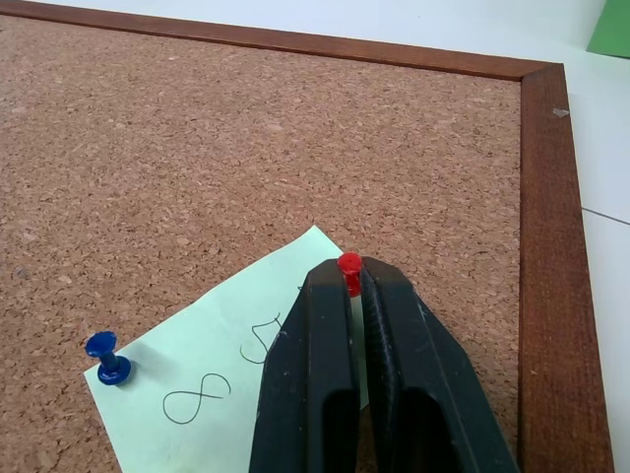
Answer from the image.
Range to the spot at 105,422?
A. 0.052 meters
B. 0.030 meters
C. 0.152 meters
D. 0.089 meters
D
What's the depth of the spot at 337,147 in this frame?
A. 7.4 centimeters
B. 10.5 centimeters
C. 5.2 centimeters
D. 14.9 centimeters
D
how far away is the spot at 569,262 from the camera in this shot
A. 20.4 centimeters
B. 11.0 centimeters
B
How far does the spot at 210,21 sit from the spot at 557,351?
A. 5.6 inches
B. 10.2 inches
B
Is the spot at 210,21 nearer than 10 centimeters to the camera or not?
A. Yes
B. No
B
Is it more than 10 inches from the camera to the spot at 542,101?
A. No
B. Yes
A
